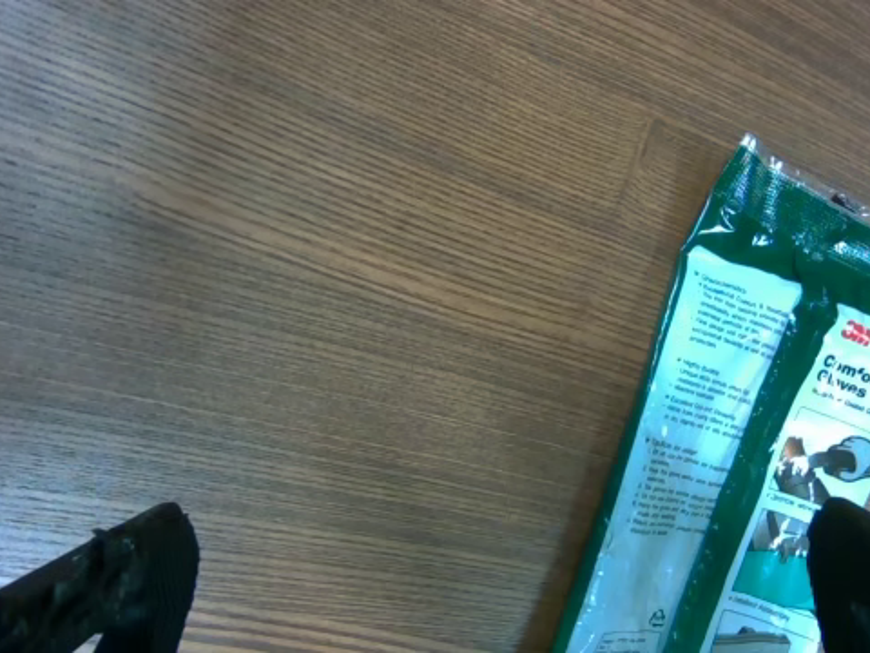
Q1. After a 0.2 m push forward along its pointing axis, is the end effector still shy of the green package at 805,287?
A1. no

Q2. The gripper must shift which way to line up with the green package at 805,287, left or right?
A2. Pretty sure it's right.

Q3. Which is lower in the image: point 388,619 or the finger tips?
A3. Point 388,619 is lower in the image.

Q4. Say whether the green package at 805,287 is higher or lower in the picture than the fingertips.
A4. In the picture, the green package at 805,287 appears higher than the fingertips.

